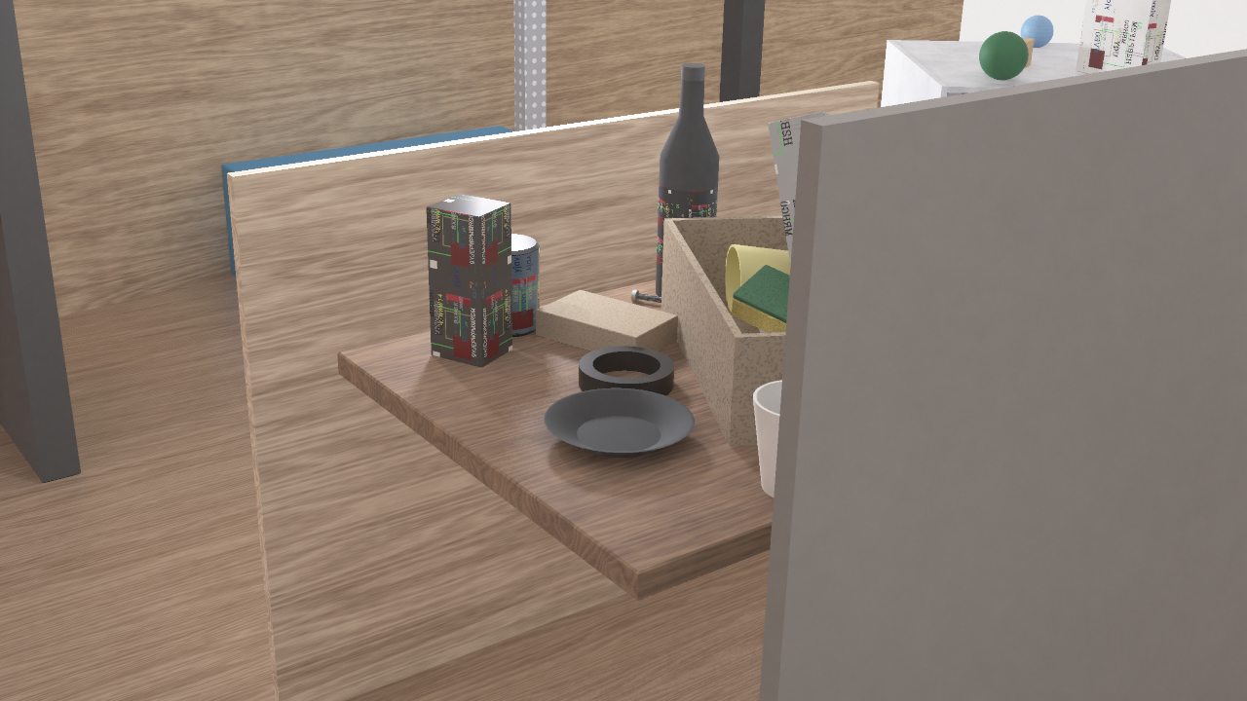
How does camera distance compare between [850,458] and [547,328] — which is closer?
[850,458]

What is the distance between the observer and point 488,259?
1.547m

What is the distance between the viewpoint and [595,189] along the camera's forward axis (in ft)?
6.883

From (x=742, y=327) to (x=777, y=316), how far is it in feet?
0.797

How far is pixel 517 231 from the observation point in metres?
2.037

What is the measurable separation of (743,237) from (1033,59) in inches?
17.29

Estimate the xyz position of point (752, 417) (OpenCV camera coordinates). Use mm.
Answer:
(131, 68, 1401)

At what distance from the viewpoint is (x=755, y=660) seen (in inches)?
88.58

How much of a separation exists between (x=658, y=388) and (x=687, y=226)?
0.983ft

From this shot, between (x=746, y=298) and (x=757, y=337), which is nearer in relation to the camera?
(x=757, y=337)

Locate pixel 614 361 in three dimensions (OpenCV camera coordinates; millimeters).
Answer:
(-11, 13, 1577)

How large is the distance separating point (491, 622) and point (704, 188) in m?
0.891

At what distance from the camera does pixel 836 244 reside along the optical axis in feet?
3.001

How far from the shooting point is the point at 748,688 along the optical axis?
2.179m

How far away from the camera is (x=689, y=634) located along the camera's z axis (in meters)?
2.315

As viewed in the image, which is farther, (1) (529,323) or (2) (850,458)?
(1) (529,323)

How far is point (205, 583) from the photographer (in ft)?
7.959
